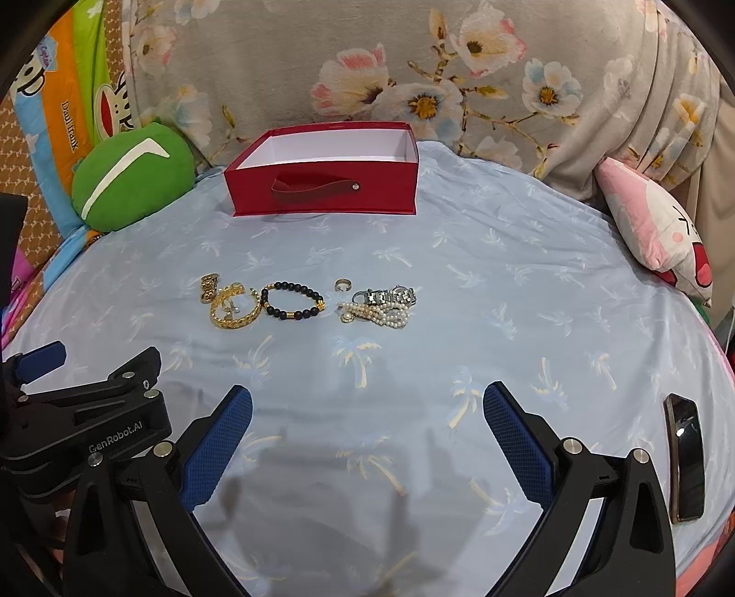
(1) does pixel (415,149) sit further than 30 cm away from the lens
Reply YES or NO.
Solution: YES
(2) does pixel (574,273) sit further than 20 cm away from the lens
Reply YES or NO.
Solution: YES
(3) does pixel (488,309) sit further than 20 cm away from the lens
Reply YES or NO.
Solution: YES
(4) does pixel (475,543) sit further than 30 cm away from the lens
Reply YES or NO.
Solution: NO
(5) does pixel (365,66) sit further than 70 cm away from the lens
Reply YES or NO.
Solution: NO
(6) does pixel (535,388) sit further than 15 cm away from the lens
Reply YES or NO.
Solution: YES
